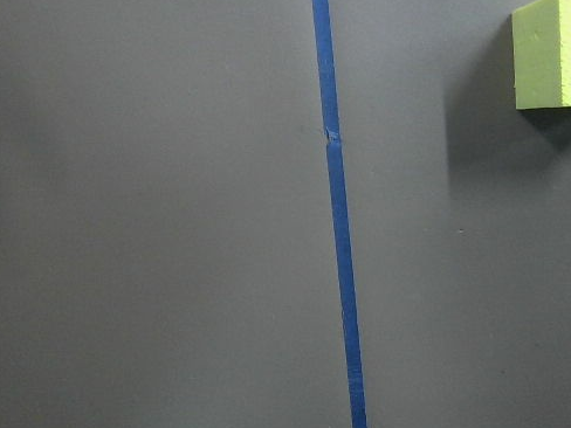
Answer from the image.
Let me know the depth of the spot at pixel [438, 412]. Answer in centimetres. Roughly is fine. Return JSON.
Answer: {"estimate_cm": 37}
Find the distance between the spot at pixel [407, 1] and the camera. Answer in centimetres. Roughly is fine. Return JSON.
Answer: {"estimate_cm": 33}
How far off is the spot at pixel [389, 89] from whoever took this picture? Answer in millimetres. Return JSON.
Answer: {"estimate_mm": 337}
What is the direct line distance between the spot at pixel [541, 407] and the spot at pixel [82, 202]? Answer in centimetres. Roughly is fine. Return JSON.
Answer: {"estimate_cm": 33}
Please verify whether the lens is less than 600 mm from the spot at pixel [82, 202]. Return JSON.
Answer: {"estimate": true}
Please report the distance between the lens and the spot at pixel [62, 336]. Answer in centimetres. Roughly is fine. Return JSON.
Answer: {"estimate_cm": 37}
